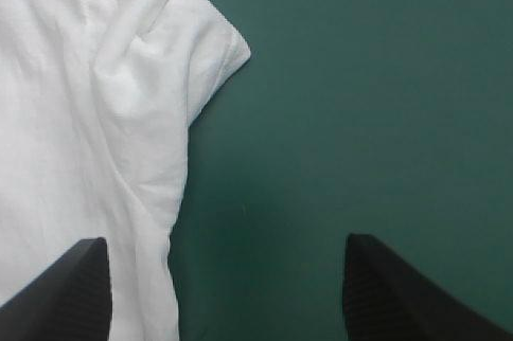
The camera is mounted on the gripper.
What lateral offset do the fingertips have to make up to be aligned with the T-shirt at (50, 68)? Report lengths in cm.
9.8 centimetres to the left

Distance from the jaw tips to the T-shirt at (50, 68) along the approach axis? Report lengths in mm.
around 198 millimetres

